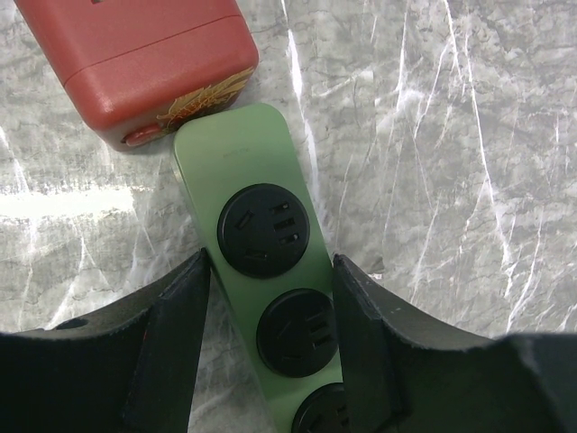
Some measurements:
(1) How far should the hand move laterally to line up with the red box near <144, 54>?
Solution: 0.034 m left.
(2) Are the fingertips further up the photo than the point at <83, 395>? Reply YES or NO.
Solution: YES.
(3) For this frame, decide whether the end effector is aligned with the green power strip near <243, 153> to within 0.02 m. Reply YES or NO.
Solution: NO.
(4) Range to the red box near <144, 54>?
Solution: 0.097 m.
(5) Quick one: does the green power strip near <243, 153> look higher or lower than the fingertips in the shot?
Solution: Higher.
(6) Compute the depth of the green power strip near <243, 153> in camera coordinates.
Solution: 0.133 m.
